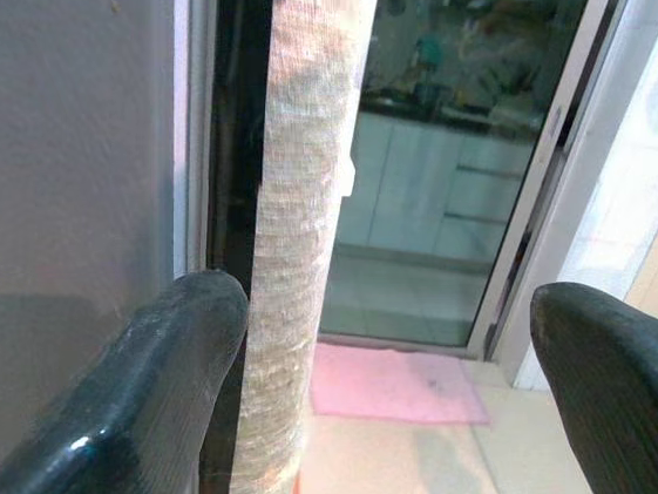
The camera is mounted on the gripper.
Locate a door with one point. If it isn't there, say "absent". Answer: 70,149
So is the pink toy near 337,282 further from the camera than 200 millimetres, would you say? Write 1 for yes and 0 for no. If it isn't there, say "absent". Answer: absent
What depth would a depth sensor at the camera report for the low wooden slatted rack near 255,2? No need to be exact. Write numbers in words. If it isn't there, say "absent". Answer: absent
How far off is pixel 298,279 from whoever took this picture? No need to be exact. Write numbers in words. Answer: one hundred sixty-four millimetres
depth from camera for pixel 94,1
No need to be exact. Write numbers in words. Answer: one hundred fourteen millimetres
